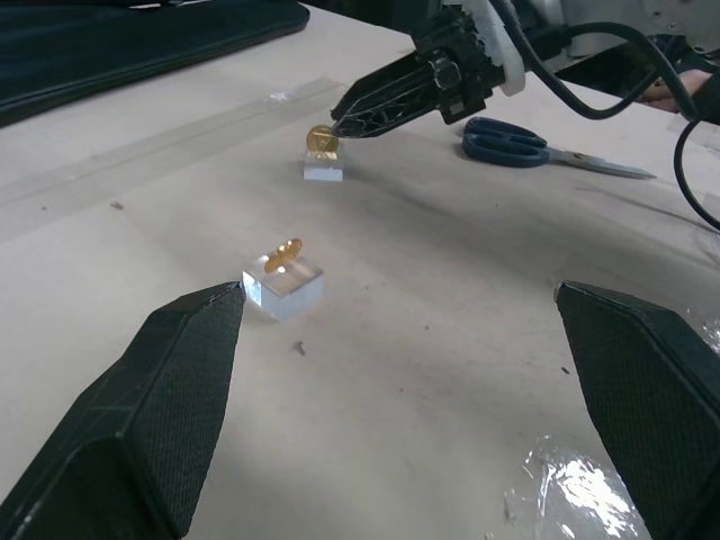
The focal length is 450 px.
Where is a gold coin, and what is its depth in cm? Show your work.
Location: (321, 140)
Edge pixels: (306, 138), (338, 138)
Size in pixels = 338 - 306 = 32 px
Physical size ≈ 2.2 cm
Distance = focal length * physical size / size in pixels = 450 * 2.2 / 32 = 30.9 cm
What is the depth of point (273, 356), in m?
0.203
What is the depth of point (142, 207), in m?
0.277
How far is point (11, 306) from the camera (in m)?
0.208
